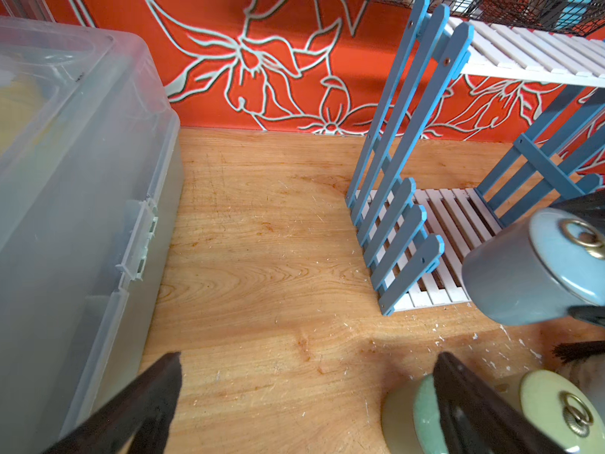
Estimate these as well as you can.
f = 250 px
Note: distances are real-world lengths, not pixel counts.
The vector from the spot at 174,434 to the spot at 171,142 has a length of 312 mm.
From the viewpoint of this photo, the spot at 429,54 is 238 mm away.
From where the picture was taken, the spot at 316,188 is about 484 mm away.
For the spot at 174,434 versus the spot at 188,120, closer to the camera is the spot at 174,434.
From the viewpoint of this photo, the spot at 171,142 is 334 mm away.
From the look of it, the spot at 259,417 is 281 mm from the camera.
